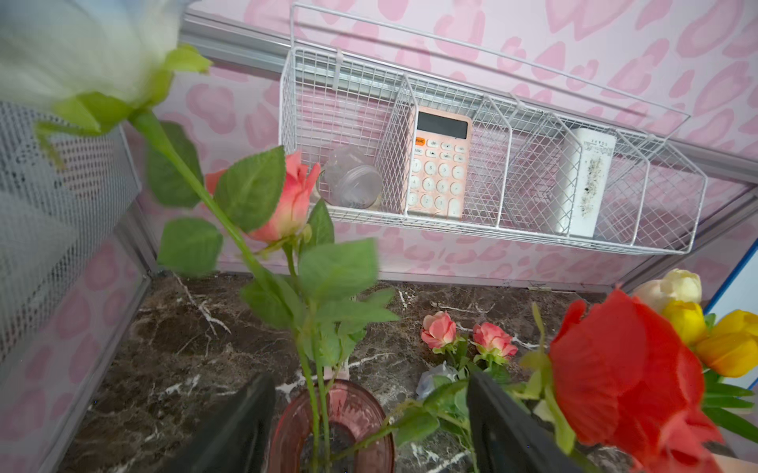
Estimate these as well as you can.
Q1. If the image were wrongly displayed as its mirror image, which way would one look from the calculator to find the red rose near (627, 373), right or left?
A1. left

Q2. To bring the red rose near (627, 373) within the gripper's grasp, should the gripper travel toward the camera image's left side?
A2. no

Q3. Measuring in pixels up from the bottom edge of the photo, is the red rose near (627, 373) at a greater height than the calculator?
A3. no

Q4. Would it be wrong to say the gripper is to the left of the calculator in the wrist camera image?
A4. no

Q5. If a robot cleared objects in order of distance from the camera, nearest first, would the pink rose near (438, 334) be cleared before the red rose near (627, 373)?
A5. no

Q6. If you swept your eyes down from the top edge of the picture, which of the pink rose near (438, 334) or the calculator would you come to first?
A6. the calculator

